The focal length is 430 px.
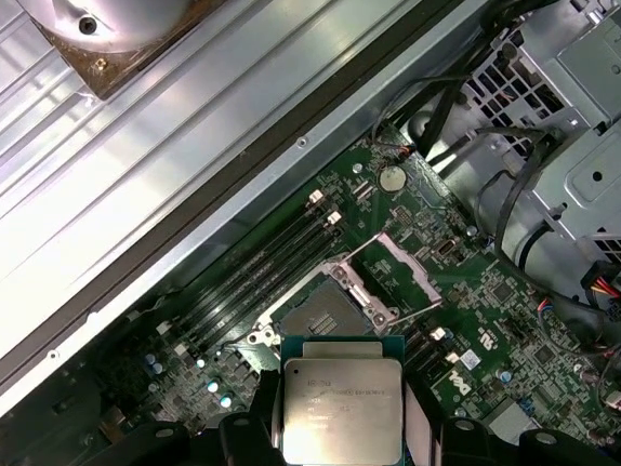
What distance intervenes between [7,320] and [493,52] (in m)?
0.428

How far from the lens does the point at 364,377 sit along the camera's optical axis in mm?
147

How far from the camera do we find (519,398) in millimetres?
325

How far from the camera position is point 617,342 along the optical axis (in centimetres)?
32.2

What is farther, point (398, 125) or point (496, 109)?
point (398, 125)

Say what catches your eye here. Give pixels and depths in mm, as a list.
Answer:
- lid (342,399): 147 mm

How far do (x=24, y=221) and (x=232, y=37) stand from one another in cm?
23.1

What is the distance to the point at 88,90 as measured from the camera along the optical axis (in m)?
0.361

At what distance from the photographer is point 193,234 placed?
0.593ft

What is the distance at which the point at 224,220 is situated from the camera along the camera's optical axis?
0.181 meters

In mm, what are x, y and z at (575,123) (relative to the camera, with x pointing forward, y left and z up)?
(260, -163, 67)

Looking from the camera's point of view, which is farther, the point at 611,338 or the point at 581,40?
the point at 611,338

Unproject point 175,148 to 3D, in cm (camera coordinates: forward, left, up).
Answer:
(35.8, 11.2, 7.0)

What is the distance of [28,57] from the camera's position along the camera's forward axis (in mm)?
364

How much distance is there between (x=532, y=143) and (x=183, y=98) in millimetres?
269

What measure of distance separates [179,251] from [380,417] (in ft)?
0.338

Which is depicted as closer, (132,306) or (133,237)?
(132,306)

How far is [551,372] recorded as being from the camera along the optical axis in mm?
325
